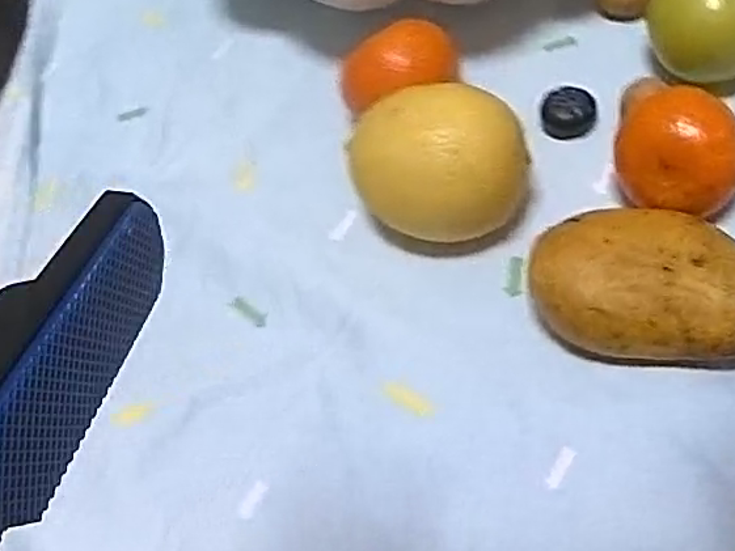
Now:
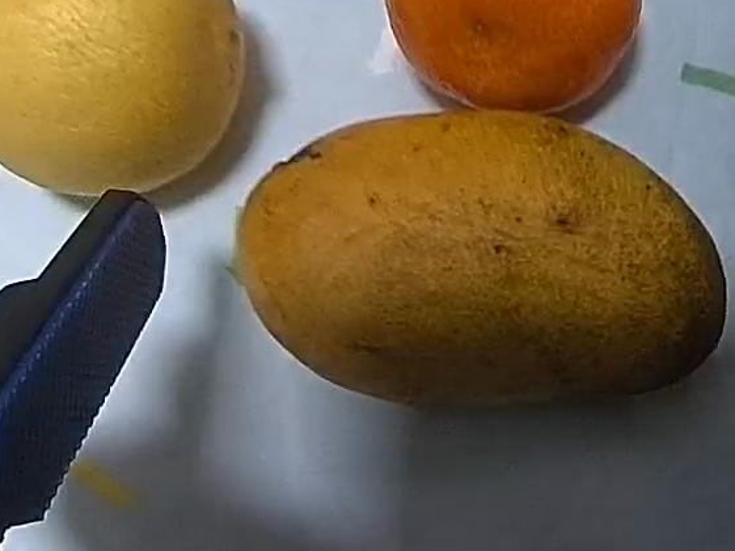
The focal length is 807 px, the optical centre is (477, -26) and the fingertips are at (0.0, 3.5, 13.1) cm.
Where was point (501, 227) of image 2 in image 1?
[667, 259]
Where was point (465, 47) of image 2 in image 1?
[654, 177]
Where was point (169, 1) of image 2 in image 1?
[503, 139]
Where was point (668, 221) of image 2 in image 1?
out of view
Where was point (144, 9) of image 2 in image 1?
[492, 141]
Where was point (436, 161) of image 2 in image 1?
[639, 226]
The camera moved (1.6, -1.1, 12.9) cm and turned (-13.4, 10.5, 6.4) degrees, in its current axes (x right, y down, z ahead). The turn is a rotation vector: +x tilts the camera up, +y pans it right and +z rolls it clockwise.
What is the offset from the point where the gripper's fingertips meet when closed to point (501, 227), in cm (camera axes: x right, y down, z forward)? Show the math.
In image 1: (667, 259)
Lens distortion: too large to triangulate
Estimated depth ~ 11.0 cm
Right of the camera ~ 0.3 cm
Down from the camera ~ 3.6 cm
Offset = (right, down, depth) - fingertips = (0.3, 3.6, 11.0) - (0.0, 3.5, 13.1) = (0.3, 0.1, -2.1) cm
Between the fingers? yes
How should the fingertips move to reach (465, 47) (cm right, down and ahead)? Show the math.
In image 1: (654, 177)
Lens distortion: too large to triangulate
Estimated depth ~ 13.4 cm
Right of the camera = (x - centre x) * depth / focal length = (465 - 477) * 13.4 / 807 = -0.2 cm
Down from the camera = (y - centre y) * depth / focal length = (47 - (-26)) * 13.4 / 807 = 1.2 cm
Offset = (right, down, depth) - fingertips = (-0.2, 1.2, 13.4) - (0.0, 3.5, 13.1) = (-0.2, -2.3, 0.3) cm
Between the fingers? no
